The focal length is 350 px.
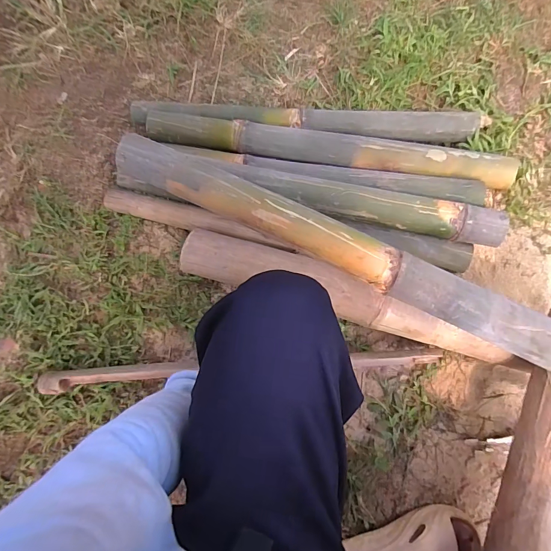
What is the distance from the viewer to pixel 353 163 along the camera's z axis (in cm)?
66.2

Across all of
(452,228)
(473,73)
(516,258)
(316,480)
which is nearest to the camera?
(316,480)

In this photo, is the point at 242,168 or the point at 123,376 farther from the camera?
the point at 123,376

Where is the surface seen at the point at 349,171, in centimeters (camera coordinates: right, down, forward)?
(13.6, -19.2, 65.2)

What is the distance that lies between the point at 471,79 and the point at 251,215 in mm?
568

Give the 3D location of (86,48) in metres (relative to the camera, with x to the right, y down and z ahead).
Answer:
(-0.429, -0.515, 0.801)

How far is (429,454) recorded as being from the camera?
1.986ft

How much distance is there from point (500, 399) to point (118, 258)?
2.515 feet

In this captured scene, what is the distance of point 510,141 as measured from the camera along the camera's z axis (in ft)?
2.180

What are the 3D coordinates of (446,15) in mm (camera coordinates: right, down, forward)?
(350, -532, 723)

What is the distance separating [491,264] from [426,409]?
0.948ft

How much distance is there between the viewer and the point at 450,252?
616 millimetres

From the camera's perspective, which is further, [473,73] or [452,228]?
[473,73]

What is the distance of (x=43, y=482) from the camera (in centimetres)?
25.9

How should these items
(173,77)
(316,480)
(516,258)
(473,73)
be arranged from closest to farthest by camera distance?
(316,480) < (516,258) < (473,73) < (173,77)

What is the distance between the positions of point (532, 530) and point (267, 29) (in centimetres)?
99.0

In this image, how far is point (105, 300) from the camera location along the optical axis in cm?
72.6

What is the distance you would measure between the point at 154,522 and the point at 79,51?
0.938m

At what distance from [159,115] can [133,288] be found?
348mm

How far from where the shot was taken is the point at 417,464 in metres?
0.607

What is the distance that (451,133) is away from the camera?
2.179 feet

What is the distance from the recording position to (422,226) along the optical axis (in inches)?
23.51
